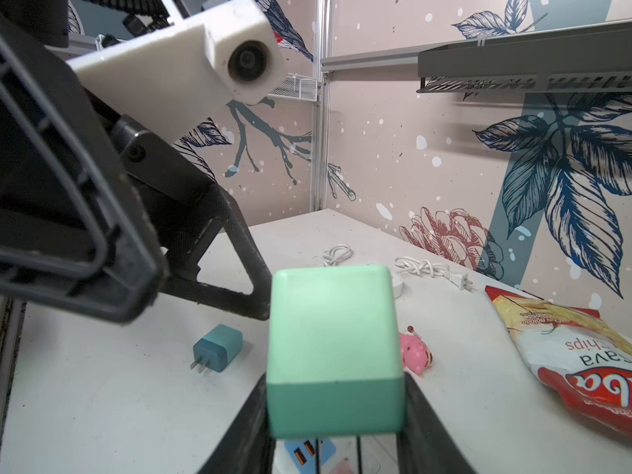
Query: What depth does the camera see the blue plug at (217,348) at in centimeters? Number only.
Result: 33.5
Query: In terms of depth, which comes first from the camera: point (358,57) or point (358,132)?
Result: point (358,57)
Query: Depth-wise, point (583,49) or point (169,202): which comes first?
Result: point (169,202)
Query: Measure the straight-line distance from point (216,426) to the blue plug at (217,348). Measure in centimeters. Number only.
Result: 7.7
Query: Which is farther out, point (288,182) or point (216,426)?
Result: point (288,182)
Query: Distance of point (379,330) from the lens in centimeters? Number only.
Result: 7.8
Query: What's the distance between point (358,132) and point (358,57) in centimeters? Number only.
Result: 18.1
